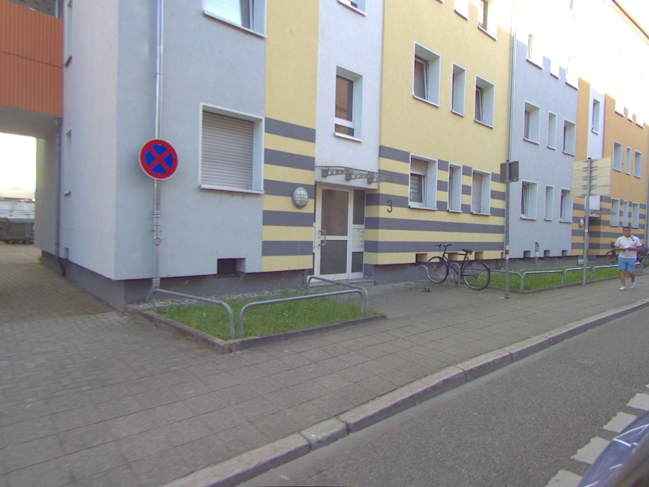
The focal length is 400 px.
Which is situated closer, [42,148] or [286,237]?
[286,237]

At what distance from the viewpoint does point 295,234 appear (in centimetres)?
800

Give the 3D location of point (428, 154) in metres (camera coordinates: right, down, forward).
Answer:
(2.79, -2.32, 10.98)

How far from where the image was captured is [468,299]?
27.0 feet

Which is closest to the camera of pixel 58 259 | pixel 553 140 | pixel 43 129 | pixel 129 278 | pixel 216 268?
pixel 129 278

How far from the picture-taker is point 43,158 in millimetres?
11418

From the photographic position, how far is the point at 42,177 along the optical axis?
1152cm

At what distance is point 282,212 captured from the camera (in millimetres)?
7772

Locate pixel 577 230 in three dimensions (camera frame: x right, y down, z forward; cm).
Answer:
(1094, -55, 1807)

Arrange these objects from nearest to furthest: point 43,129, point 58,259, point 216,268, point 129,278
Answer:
point 129,278
point 216,268
point 58,259
point 43,129

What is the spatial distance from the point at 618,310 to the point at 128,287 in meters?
8.97

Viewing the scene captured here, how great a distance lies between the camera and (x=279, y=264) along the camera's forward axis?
25.5ft

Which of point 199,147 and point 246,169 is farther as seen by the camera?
point 246,169

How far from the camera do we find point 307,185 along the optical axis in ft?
26.5

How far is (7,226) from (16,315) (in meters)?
20.5

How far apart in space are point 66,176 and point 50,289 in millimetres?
2611

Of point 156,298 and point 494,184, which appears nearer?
point 156,298

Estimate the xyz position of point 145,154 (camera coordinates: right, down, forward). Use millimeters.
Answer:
(-2650, -1261, 5790)

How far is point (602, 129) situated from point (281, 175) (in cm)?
1860

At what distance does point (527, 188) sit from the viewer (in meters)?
16.1

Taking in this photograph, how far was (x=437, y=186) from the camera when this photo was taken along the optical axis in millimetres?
11413

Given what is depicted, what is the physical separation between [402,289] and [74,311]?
632 centimetres

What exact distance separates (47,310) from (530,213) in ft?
52.3
